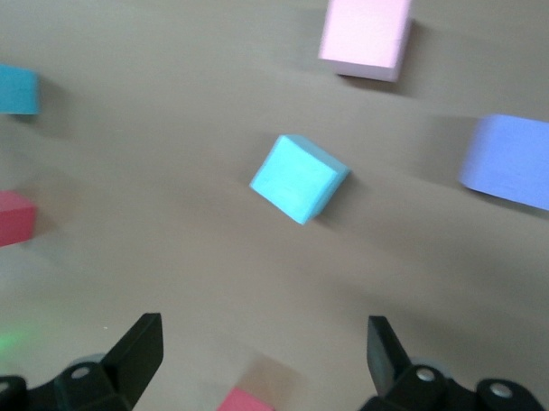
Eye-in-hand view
Query: How far into the scene is the block at <367, 21>, counting from the camera? No need to be exact.
Result: 11 inches.
Query: What's the horizontal offset of the block at <367, 21> from the tool tip in this view? No need to be exact.
Result: Right 3 inches.
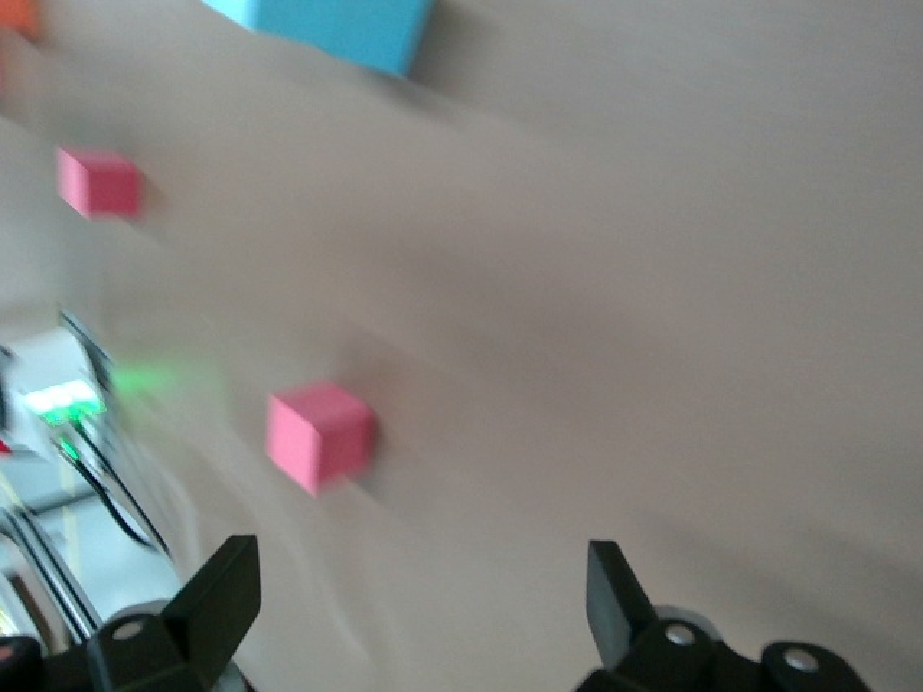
Query: How far into the scene is the block at <319, 426>, counting from the camera? No need to be exact.
Result: 17 inches.
Query: What's the horizontal offset of the block at <319, 426> from the tool tip in this view? No need to be exact.
Result: Left 4 inches.
